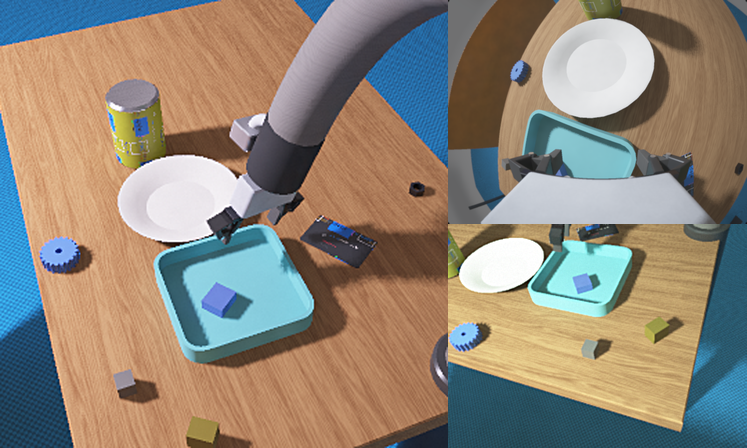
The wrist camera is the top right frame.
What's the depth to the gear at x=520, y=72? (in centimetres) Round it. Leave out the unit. 19
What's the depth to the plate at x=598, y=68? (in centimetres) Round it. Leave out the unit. 16
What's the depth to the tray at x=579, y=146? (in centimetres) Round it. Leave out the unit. 15
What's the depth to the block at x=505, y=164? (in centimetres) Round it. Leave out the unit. 17
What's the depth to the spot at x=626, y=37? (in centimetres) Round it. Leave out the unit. 14
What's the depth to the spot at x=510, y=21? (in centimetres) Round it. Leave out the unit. 30
